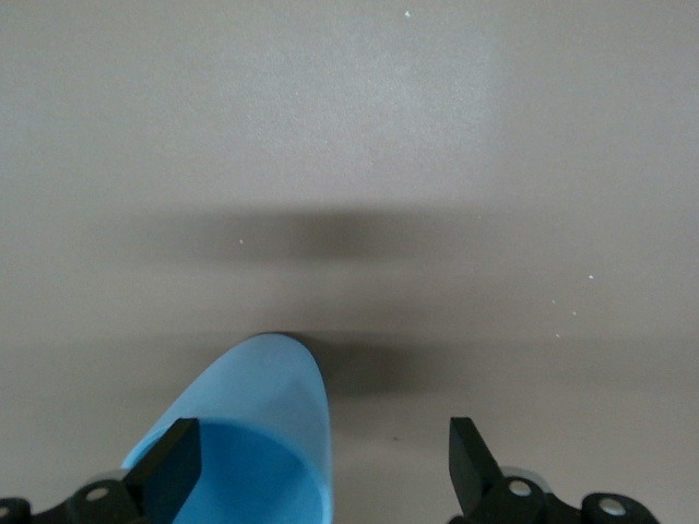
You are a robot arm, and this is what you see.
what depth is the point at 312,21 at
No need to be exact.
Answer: approximately 211 mm
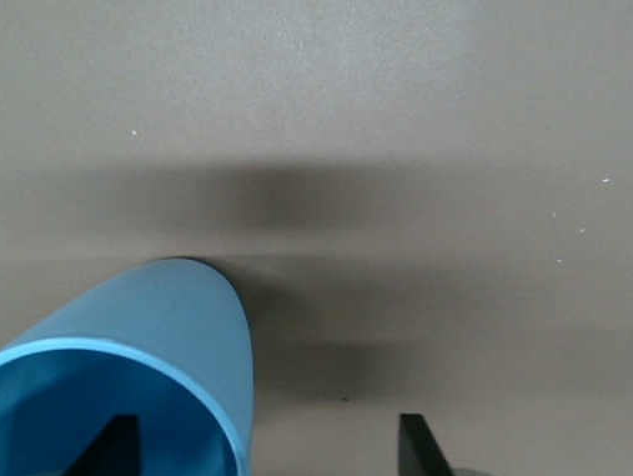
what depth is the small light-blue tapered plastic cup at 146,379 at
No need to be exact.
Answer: approximately 203 mm
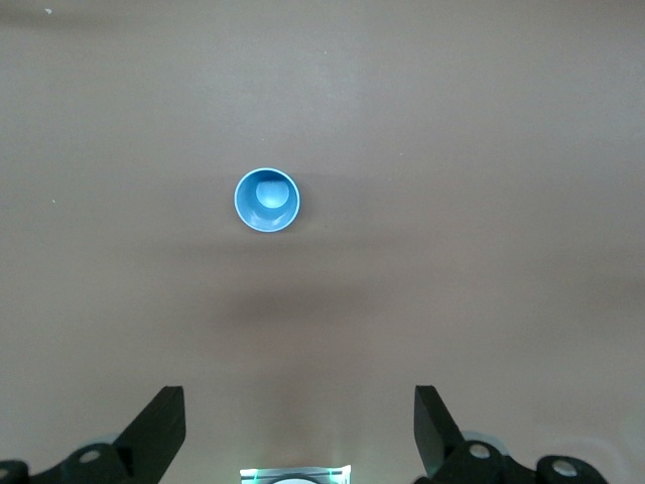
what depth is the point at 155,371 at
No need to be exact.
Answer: approximately 636 mm
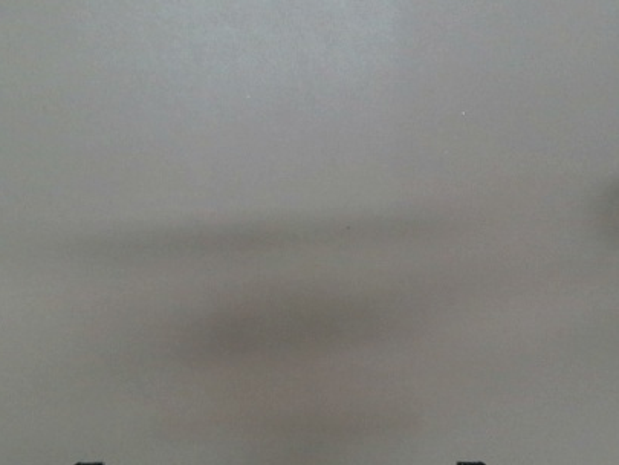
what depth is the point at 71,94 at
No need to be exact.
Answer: approximately 543 mm
